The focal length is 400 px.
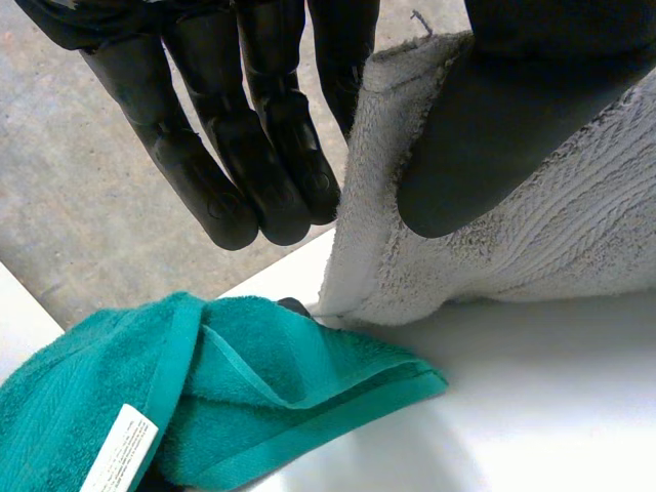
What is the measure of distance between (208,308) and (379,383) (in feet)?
0.476

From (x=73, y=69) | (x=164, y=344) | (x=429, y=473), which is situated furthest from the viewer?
(x=73, y=69)

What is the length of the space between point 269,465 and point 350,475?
0.189 ft

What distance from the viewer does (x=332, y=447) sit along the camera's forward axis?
0.828 ft

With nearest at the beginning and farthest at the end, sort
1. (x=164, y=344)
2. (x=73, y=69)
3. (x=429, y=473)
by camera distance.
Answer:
(x=429, y=473) → (x=164, y=344) → (x=73, y=69)

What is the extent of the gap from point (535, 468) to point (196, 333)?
0.709 feet

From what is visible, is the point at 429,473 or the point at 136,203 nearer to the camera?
the point at 429,473

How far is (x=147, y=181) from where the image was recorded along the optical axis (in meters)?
0.564

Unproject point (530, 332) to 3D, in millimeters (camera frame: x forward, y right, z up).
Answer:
(252, 127, -52)

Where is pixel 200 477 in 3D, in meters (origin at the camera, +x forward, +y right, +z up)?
(0.252, -0.081, -0.144)

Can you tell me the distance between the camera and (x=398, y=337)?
0.964 ft

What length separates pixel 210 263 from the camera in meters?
0.623

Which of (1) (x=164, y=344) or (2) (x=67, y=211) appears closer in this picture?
(1) (x=164, y=344)

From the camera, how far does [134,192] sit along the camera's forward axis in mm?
563

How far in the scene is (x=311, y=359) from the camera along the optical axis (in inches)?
10.60

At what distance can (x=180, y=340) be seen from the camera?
0.901 ft

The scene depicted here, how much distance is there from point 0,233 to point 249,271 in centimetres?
33.6

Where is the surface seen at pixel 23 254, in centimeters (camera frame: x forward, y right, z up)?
(54.6, -41.9, -0.7)

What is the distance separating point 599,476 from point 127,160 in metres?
0.588

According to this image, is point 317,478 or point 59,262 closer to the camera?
point 317,478

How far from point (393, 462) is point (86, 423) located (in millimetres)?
182

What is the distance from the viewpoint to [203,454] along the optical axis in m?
0.257

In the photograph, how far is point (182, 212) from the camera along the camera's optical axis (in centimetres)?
58.9
